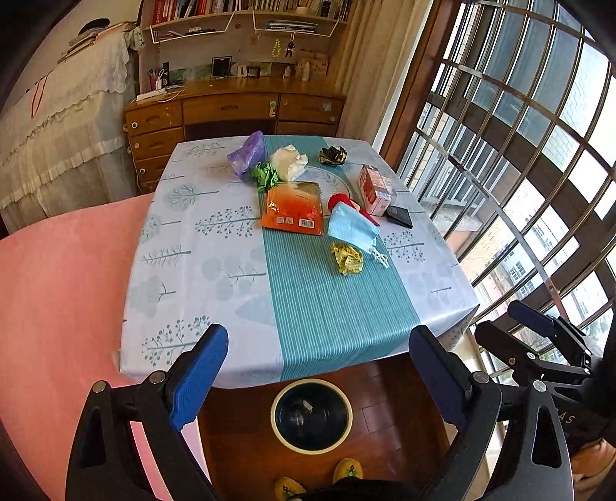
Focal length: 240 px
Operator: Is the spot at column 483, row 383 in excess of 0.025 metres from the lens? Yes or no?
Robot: Yes
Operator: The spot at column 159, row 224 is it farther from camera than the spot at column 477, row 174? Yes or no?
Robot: No
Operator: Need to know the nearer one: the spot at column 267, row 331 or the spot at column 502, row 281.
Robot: The spot at column 267, row 331
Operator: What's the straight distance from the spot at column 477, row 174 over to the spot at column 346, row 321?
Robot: Approx. 0.755 metres
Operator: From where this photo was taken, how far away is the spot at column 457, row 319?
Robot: Approx. 0.430 metres
